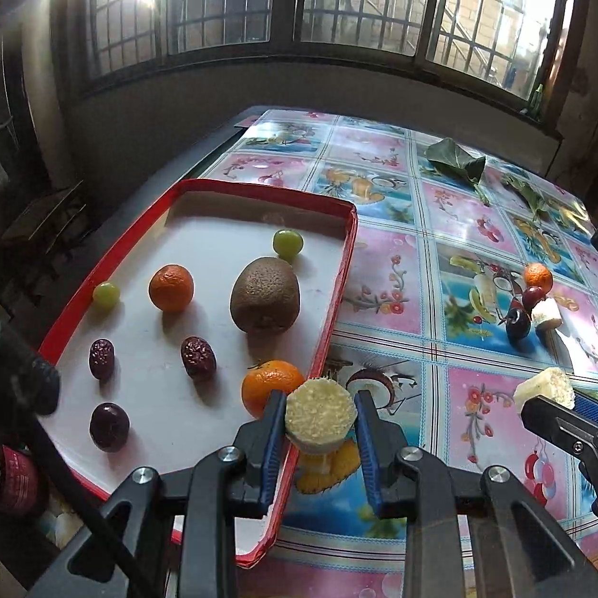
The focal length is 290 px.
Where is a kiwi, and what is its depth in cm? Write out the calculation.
Position in the image: (265, 296)
Opposite edges: (231, 295), (300, 295)
Size in the image = 300 - 231 = 69 px
Physical size ~ 4.4 cm
Distance = focal length * physical size / size in the image = 290 * 4.4 / 69 = 18.5 cm
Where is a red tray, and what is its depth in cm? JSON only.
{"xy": [340, 282], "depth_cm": 20.3}
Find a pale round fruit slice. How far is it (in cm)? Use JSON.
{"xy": [320, 414], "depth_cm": 11.0}
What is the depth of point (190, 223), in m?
0.27
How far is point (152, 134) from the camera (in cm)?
110.6
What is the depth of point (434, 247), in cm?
28.7
